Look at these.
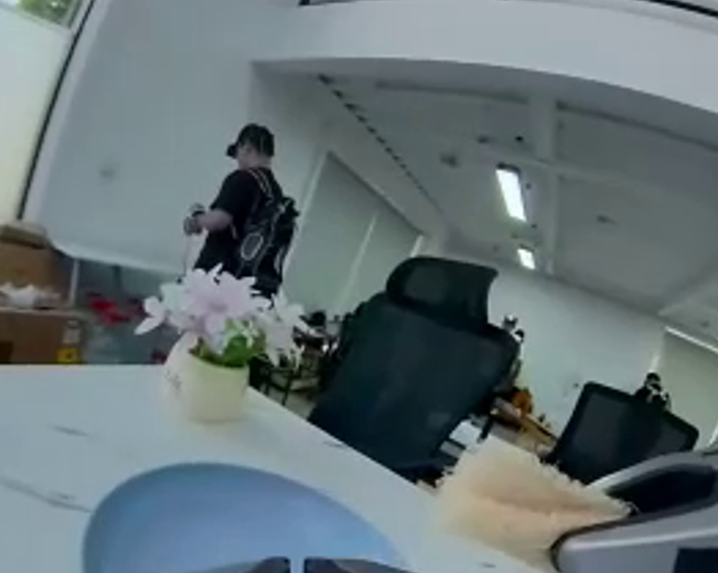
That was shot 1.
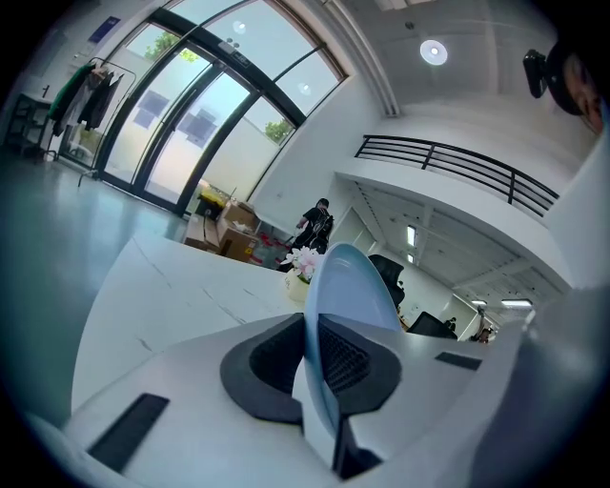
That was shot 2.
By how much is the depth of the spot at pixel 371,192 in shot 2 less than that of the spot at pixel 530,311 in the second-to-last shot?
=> 1.81 m
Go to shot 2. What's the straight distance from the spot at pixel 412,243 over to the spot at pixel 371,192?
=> 1.82 m
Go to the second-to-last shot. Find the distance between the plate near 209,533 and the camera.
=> 0.28 m
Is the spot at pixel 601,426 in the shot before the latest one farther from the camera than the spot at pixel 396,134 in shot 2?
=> no
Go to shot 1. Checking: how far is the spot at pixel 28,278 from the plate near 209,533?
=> 2.02 m
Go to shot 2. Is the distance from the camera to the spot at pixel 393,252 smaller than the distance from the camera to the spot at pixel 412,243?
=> no
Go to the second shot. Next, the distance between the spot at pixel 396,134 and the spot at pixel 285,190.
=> 2.85 m
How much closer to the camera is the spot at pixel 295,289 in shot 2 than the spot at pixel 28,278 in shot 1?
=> 1.13 m
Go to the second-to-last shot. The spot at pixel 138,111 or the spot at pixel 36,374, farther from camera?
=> the spot at pixel 138,111
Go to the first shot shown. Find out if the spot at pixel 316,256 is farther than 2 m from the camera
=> yes
